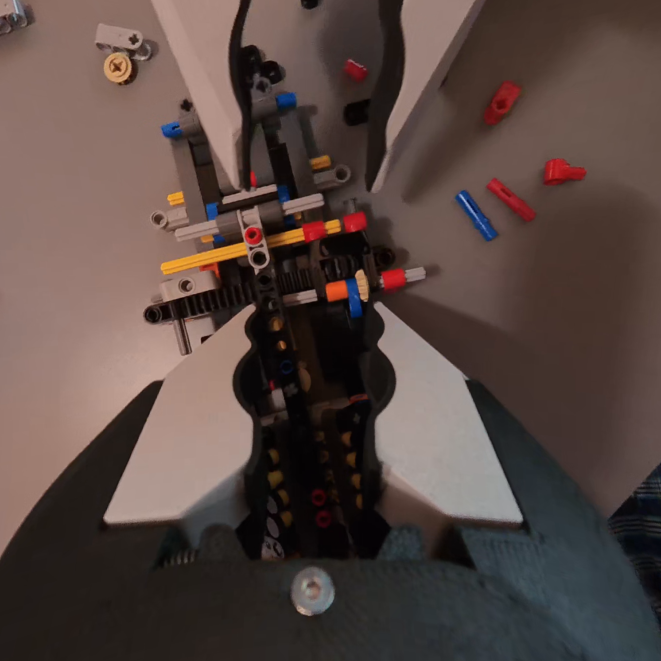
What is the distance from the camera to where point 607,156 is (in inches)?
6.21

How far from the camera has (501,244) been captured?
160 mm

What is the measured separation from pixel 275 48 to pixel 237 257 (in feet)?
0.322

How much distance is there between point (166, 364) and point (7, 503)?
107mm

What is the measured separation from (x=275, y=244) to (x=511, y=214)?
4.03 inches

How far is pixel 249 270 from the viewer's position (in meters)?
0.152

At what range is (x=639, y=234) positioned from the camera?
157 millimetres

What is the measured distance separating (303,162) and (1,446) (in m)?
0.198

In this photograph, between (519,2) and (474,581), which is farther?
(519,2)

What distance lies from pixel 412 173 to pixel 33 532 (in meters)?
0.169

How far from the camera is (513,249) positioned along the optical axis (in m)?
0.159

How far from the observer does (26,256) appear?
16.5 centimetres

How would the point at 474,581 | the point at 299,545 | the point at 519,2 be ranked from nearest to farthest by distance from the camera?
the point at 474,581 → the point at 299,545 → the point at 519,2

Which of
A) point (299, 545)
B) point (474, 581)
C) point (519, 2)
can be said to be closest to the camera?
point (474, 581)

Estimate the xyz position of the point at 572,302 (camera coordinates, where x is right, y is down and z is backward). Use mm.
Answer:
(104, -12, -159)

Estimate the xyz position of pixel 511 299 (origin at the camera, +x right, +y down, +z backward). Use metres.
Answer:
(0.078, -0.013, -0.159)

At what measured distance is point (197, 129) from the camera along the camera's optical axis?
0.484ft

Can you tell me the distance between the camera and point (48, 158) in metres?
0.165

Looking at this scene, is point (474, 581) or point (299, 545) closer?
point (474, 581)

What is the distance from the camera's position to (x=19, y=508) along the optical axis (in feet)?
0.545

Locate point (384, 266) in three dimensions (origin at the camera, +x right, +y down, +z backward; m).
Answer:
(0.023, -0.027, -0.153)

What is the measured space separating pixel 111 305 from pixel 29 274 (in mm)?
43
